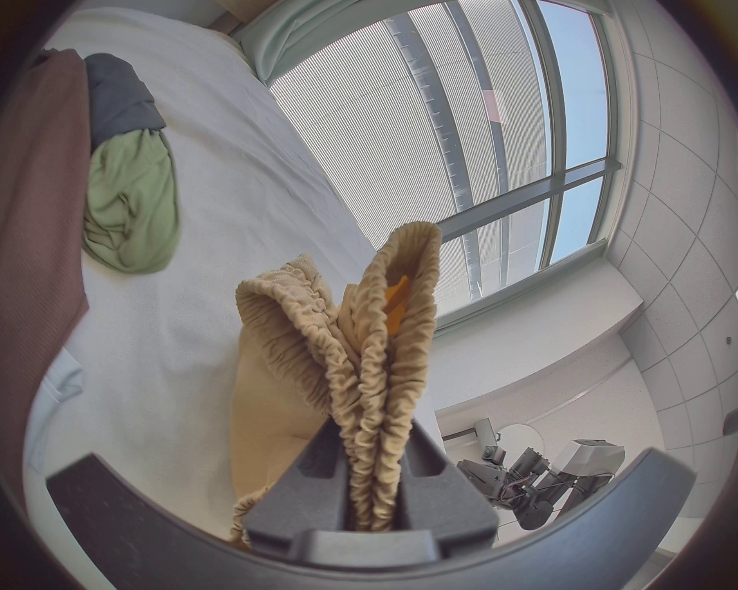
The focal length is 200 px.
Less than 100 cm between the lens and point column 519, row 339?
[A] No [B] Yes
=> A
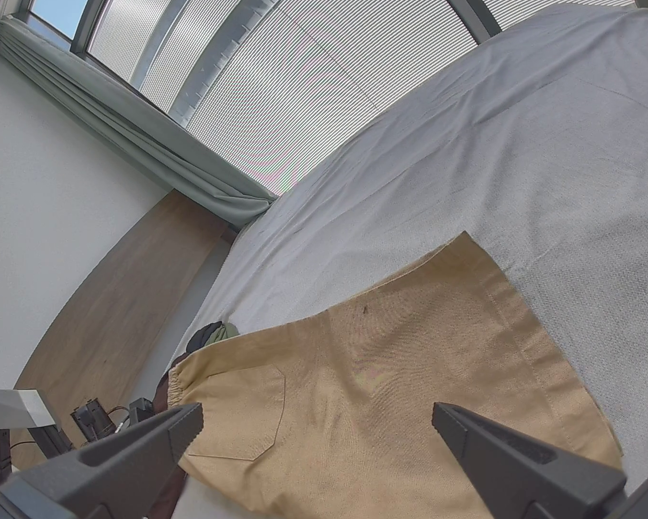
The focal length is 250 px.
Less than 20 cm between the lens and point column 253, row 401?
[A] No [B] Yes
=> A
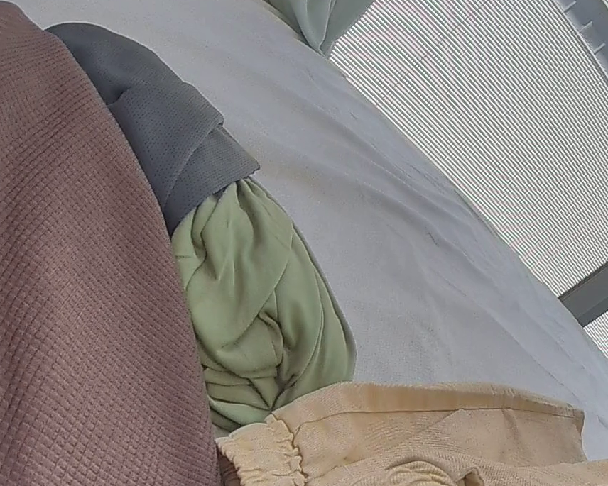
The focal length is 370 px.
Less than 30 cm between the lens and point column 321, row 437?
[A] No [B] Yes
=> B
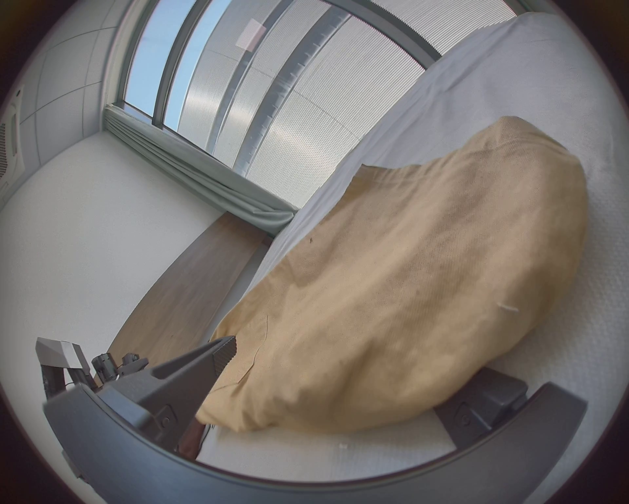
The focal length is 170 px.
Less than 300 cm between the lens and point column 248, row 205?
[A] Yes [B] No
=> A
